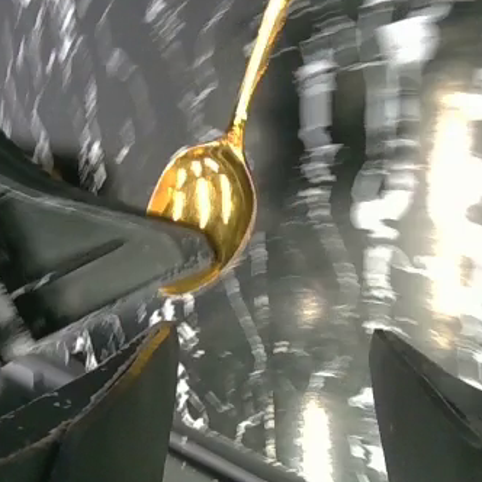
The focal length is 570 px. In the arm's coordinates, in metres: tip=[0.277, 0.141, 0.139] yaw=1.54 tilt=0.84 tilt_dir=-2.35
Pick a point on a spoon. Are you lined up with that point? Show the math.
Spoon: pixel (205, 188)
Spot straight below the gripper: (459, 230)
Error right in the picture ~ -0.074 m
Error up in the picture ~ 0.022 m
Picture right, in the arm's axes = (cos(yaw), sin(yaw)) = (cos(1.54), sin(1.54)) = (0.031, 1.000)
Picture up, in the arm's axes = (-sin(yaw), cos(yaw)) = (-1.000, 0.031)
Move = error right * picture right + error up * picture up = -0.074 * (0.031, 1.000) + 0.022 * (-1.000, 0.031) = (-0.024, -0.073) m
New position = tip + move = (0.277, 0.141) + (-0.024, -0.073) = (0.253, 0.068) m
Distance to move = sqrt((-0.024)**2 + (-0.073)**2) = 0.077 m
Lined up (within 0.02 m)? 0.077 >= 0.02, so no
